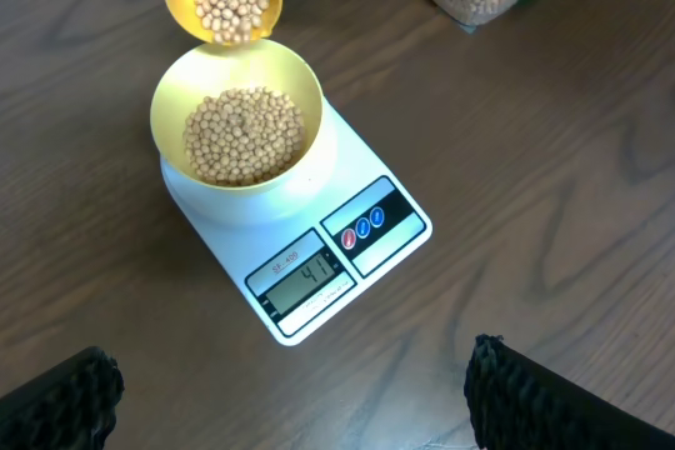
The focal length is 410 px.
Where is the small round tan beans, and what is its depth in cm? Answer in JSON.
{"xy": [245, 131], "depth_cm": 30.8}
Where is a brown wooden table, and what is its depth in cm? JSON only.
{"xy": [540, 188], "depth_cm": 34.6}
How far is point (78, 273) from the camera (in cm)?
33.0
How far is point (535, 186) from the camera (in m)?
0.35
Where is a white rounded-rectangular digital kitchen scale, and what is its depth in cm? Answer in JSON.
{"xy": [371, 156], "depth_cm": 33.3}
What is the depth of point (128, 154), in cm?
36.2
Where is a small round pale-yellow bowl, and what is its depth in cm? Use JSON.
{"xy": [171, 100], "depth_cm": 29.3}
